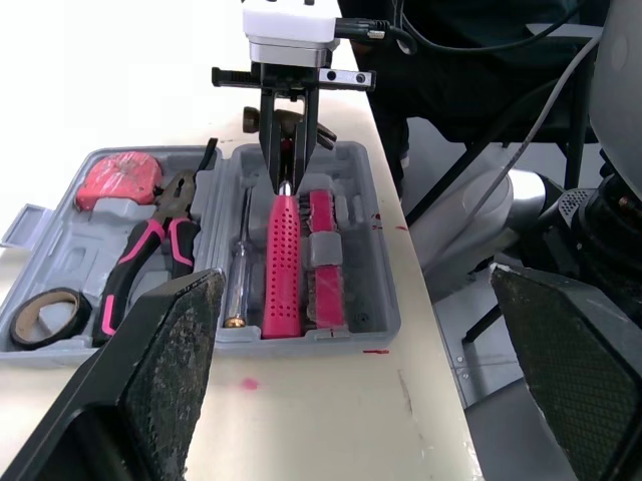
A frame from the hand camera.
| nearer item, the tool case vs the pink handle located at (282, 323) | the pink handle |
| distance from camera to the screwdriver located at (237, 300) | 10 inches |
